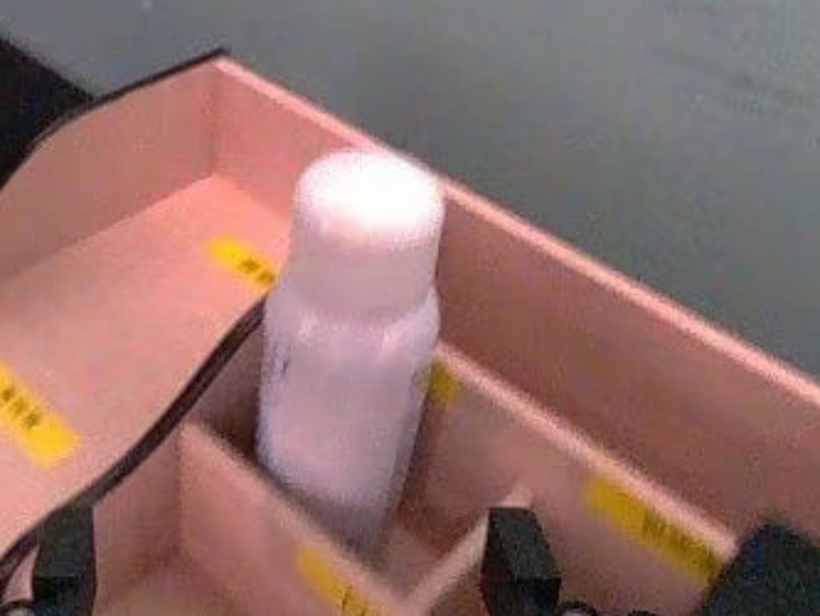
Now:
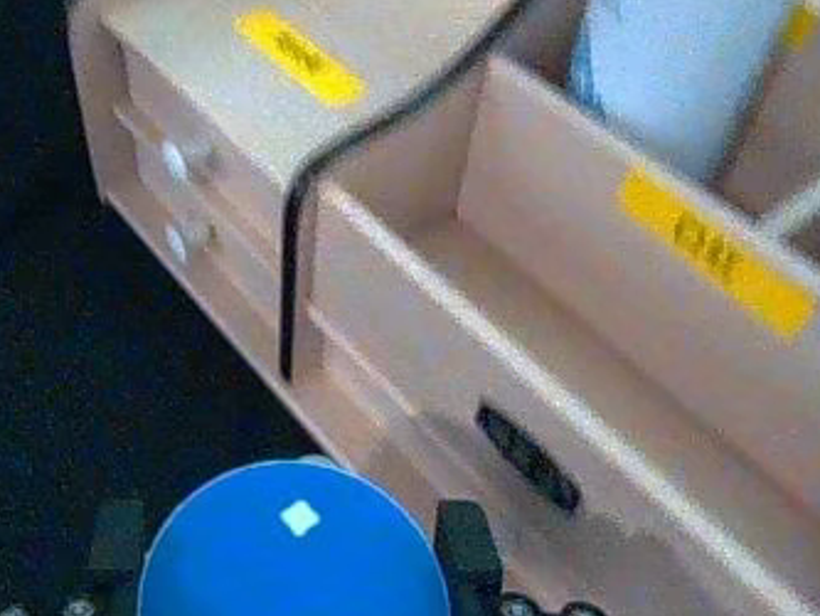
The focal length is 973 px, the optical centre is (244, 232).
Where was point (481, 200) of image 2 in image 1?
[197, 542]
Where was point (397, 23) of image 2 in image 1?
[118, 365]
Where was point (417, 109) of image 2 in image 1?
[114, 485]
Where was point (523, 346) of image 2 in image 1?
out of view
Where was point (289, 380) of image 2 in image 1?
out of view
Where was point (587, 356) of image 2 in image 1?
out of view
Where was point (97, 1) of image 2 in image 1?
out of view
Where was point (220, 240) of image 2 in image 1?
out of view
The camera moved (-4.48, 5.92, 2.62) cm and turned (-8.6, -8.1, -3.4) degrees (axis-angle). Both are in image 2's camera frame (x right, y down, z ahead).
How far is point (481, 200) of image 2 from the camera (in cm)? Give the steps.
Match in image 1: (197, 542)
Lens distortion: small
Corrected for the turn = (197, 542) rotated by (8.6, 8.1, 3.4) degrees = (321, 389)
Disparity in y = 389 - 200 = 189 px
Pixels from centre = 389 - 232 = 157 px
Depth = (focal length · move down - pixels from centre · move ahead) / disparity = (973 · 5.92 - 157 · 2.62) / 189 = (5760.16 - 411.34) / 189 = 5348.82 / 189 = 28.3 cm
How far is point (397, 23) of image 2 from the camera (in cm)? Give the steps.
Match in image 1: (118, 365)
Lens distortion: small
Corrected for the turn = (118, 365) rotated by (8.6, 8.1, 3.4) degrees = (254, 214)
Disparity in y = 214 - 23 = 191 px
Pixels from centre = 214 - 232 = -18 px
Depth = (focal length · move down - pixels from centre · move ahead) / disparity = (973 · 5.92 - (-18) · 2.62) / 191 = (5760.16 - (-47.16)) / 191 = 5807.32 / 191 = 30.4 cm
